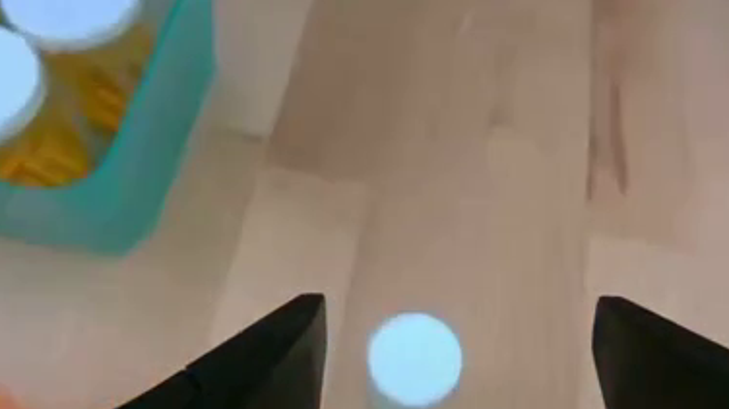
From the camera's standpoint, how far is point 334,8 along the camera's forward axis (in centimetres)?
31.7

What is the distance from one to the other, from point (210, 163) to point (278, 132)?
0.032 meters

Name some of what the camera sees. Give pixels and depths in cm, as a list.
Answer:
- lone medicine bottle (410, 361): 17.5 cm

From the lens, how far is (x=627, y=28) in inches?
12.63

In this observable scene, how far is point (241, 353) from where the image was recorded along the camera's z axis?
0.083 m

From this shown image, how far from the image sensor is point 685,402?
72 mm

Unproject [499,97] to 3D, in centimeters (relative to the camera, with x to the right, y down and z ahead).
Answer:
(6.4, -5.0, 29.6)

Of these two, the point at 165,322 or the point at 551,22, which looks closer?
the point at 165,322

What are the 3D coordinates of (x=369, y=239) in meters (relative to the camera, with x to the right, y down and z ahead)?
(0.002, 0.015, 0.260)

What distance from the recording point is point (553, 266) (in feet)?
0.842

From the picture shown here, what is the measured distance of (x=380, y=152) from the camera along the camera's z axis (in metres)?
0.280

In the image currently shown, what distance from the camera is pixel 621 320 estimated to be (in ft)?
0.294

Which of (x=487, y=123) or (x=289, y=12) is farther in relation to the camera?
(x=289, y=12)

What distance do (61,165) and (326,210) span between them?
10.1 centimetres

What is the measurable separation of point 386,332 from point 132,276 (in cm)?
12.0

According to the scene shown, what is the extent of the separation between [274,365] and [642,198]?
0.781 feet

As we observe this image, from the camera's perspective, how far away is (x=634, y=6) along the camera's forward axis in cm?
32.8
